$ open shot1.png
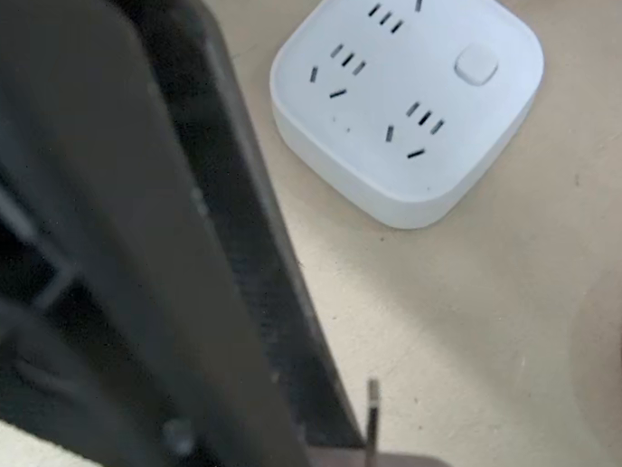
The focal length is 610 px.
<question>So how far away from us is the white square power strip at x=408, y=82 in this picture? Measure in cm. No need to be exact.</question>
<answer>Roughly 26cm from the viewpoint.</answer>
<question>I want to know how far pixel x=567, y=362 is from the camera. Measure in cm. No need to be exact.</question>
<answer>It's 25cm away.</answer>
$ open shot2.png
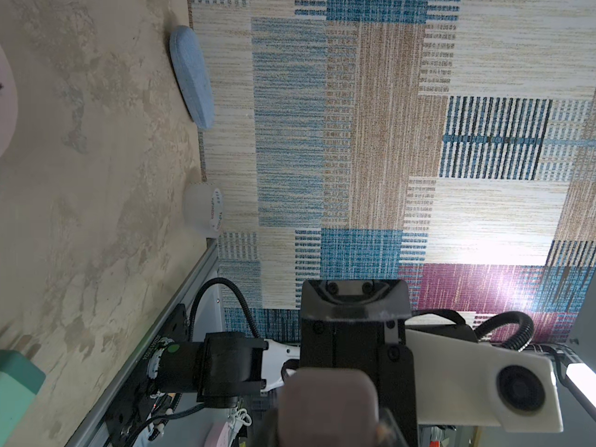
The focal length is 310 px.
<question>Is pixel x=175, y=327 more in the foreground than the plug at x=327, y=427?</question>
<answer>No</answer>
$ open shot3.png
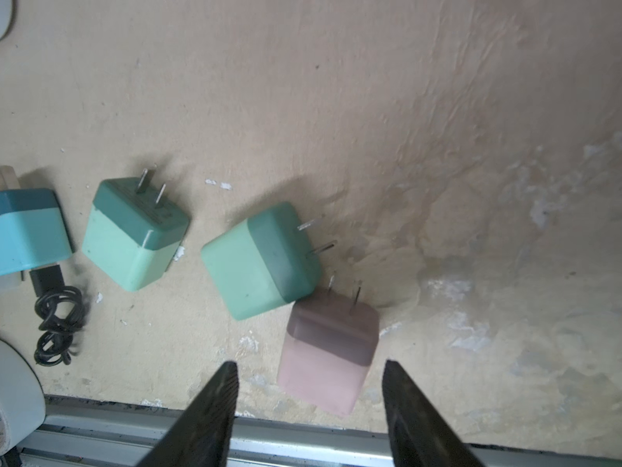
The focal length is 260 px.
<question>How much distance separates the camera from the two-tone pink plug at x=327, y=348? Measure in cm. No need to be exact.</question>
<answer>11cm, roughly.</answer>
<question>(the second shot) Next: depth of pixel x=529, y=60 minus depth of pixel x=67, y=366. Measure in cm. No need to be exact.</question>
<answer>About 25cm further away.</answer>
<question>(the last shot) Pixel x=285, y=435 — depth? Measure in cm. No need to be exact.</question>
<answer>Pixel x=285, y=435 sits about 17cm away.</answer>
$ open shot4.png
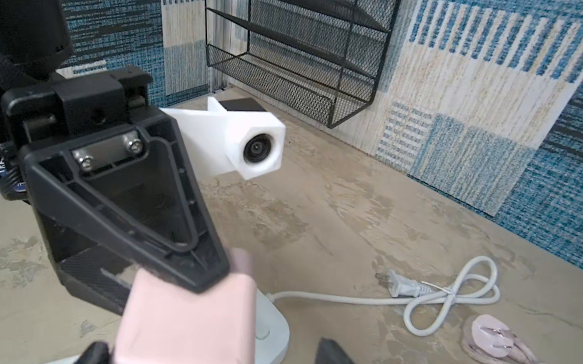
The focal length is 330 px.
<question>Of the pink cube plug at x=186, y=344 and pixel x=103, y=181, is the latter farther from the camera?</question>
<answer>Yes</answer>
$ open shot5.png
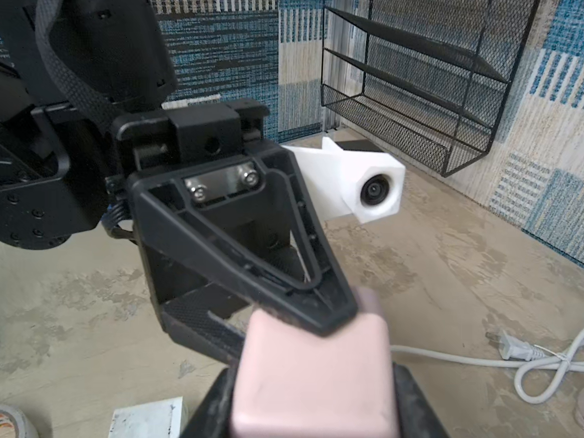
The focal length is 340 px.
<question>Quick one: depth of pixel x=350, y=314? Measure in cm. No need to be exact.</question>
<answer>It's 10cm away.</answer>
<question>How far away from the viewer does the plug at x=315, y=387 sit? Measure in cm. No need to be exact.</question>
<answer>8cm.</answer>
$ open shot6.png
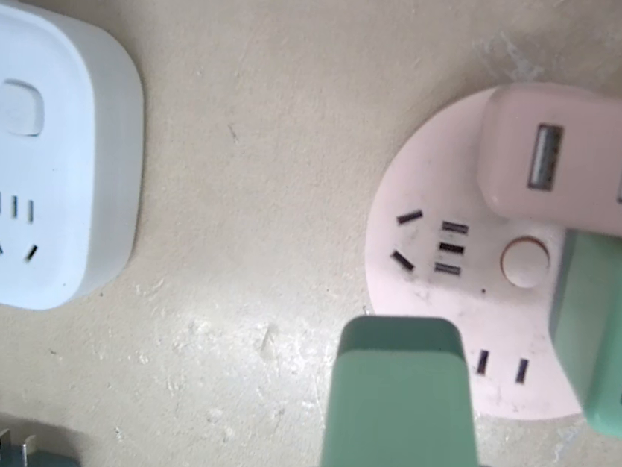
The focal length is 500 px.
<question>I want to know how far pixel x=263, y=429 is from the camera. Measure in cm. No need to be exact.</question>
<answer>Approximately 22cm.</answer>
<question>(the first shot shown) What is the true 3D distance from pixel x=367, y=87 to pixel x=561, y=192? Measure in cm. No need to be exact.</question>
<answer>10cm</answer>
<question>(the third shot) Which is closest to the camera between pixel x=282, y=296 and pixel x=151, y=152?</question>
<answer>Pixel x=282, y=296 sits closer.</answer>
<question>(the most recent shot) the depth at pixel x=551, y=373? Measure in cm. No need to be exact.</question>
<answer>15cm.</answer>
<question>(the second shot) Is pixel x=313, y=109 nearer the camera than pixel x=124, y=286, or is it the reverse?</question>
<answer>Pixel x=124, y=286 is closest.</answer>
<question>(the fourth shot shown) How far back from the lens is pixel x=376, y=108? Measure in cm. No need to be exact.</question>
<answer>The depth is 65cm.</answer>
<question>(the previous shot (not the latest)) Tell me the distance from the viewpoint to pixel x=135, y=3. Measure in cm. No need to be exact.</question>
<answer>I'd estimate 16cm.</answer>
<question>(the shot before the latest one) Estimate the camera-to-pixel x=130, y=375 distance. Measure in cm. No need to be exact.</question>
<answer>Maybe 36cm.</answer>
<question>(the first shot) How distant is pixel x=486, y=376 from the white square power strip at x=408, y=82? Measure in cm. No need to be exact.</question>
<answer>approx 12cm</answer>
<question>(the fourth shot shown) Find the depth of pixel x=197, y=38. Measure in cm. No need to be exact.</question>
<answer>I'd estimate 78cm.</answer>
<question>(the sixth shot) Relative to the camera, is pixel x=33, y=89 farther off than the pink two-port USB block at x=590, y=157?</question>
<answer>Yes</answer>
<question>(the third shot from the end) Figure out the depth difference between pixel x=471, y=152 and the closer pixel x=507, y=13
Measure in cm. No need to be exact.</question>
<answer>Roughly 8cm farther from the camera.</answer>
